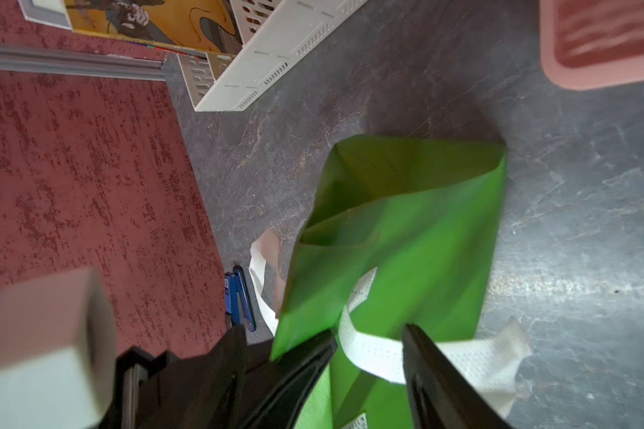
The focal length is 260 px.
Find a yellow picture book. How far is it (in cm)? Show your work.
Pixel: (166, 10)
Edges: (67, 13), (232, 13)
Size in the image = 232 - 67 = 165 px
True size ≈ 15.7 cm
Depth = focal length × true size / size in the image = 260 × 15.7 / 165 = 24.7 cm
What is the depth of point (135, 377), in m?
0.13
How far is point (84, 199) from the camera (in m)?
0.55
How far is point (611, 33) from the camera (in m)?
0.17
